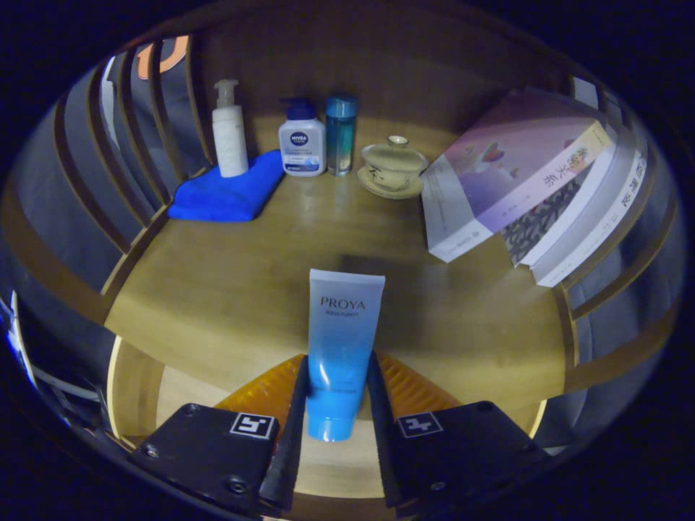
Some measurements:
Input: How far into the scene is the folded blue microfibre cloth @ column 226, row 193, counting from the camera?
Output: Roughly 9.7 in
Input: Find the distance between the blue cap @ column 300, row 111 and the camera.
Output: Roughly 8.5 in
Input: How far is the slim white pump bottle @ column 229, row 134 to the saucer @ column 392, row 193?
Output: Roughly 9.4 in
Input: Which is the more faraway one, the glossy teal cylinder bottle @ column 341, row 134 or the smooth wooden table @ column 220, row 289?
Output: The glossy teal cylinder bottle
Input: what is distance of the saucer @ column 392, row 193 to the camera
Output: Roughly 10.6 in
Input: how much deeper in the frame is the slim white pump bottle @ column 229, row 134 than the spot at column 256, row 394
Output: Roughly 6.1 in
